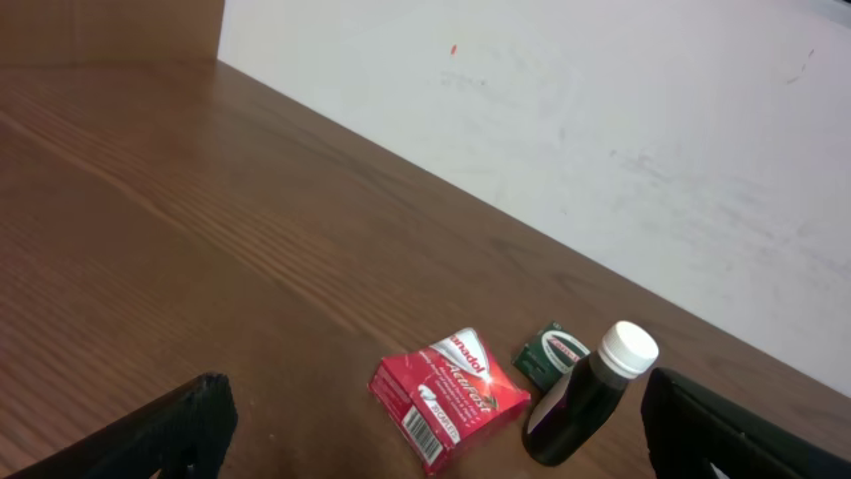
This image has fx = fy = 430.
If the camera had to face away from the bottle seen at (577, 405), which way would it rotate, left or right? Left.
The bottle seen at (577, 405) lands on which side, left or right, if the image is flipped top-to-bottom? Right.
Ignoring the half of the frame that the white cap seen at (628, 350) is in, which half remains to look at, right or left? Left.
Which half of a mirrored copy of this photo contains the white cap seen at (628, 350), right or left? Left.
